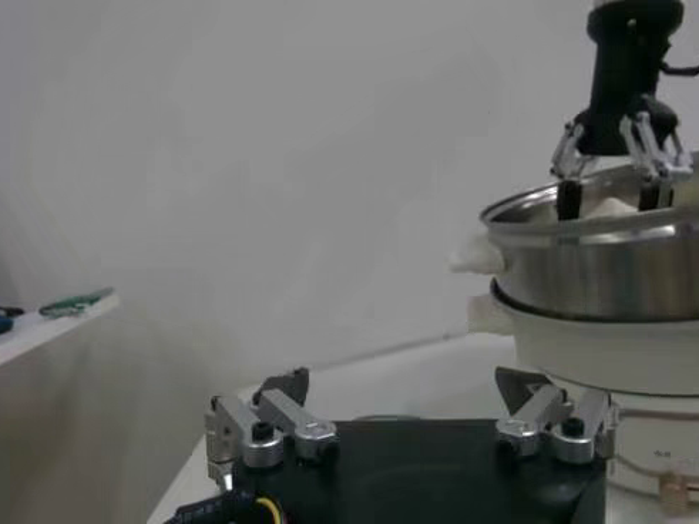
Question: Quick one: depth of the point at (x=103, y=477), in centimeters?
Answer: 86.7 cm

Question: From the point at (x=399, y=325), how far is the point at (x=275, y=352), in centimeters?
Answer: 21.2 cm

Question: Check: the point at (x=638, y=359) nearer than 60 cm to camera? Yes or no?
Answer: yes

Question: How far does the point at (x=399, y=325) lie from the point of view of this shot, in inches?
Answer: 29.9 in

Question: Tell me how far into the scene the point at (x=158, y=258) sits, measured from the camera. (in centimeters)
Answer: 77.4 cm

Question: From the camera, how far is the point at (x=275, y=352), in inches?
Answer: 31.0 in

